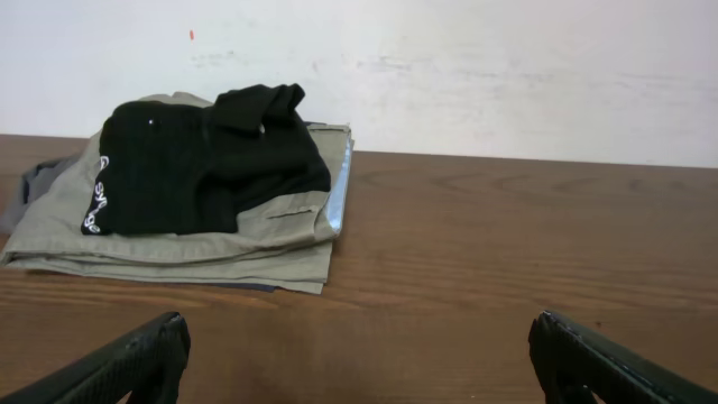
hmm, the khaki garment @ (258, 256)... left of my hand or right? My answer: left.
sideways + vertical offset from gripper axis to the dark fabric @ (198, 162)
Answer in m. To center the dark fabric @ (198, 162) on the tool axis, the gripper moves 0.152 m left and 0.042 m down.
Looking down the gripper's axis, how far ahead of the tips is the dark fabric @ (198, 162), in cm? Around 24.8 cm forward.
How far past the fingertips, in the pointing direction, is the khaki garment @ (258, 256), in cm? 19.7 cm ahead.
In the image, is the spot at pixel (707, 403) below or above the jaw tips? In the image, the spot at pixel (707, 403) is below the jaw tips.
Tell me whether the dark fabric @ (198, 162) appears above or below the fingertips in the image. The dark fabric @ (198, 162) appears above the fingertips in the image.
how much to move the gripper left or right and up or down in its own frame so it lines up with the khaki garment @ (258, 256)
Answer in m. The sideways and vertical offset from the gripper's axis to the khaki garment @ (258, 256) is 0.091 m left and 0.111 m down.
